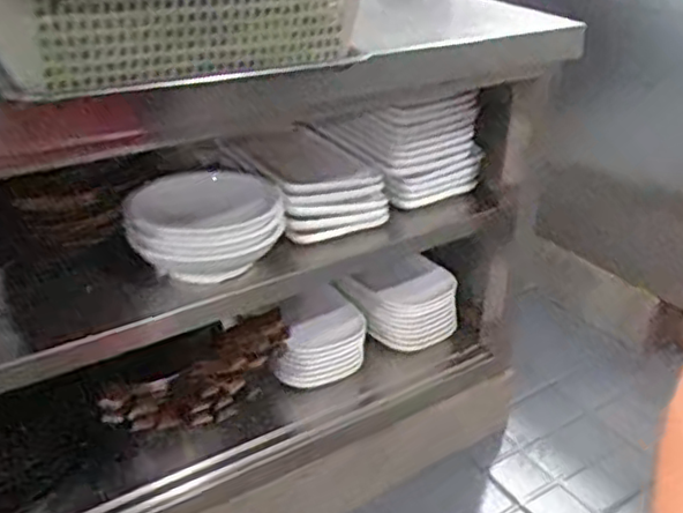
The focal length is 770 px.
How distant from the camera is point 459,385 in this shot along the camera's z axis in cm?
148.8

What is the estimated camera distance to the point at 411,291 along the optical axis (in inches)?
58.51

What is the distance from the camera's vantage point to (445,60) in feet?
3.542

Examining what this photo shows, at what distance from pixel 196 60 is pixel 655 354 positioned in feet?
4.601

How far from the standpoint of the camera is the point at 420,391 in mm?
1419

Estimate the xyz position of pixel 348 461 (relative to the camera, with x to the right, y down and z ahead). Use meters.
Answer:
(0.014, 0.360, 1.358)

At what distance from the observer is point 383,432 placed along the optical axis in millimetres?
1392

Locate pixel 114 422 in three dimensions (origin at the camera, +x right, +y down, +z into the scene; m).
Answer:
(-0.324, 0.236, 1.112)

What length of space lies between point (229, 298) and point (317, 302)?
303 millimetres

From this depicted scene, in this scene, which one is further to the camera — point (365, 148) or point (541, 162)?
point (541, 162)

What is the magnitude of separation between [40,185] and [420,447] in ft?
2.743

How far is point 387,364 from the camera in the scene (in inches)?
57.12

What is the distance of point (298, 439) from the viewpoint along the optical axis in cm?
126.9

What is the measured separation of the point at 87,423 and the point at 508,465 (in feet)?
2.665

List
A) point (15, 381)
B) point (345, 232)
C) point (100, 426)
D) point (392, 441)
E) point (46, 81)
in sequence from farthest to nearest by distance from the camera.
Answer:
point (392, 441) > point (345, 232) > point (100, 426) > point (15, 381) > point (46, 81)

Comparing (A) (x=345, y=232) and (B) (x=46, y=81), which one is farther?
(A) (x=345, y=232)

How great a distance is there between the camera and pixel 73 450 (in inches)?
44.92

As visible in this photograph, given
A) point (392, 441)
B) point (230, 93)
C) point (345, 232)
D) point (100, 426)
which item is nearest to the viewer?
point (230, 93)

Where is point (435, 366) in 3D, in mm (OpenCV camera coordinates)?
(180, 210, 1466)

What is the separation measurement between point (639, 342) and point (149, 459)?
1165mm

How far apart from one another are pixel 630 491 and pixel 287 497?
25.92 inches

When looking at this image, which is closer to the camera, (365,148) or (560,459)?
(365,148)

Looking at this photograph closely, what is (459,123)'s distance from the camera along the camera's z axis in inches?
53.66
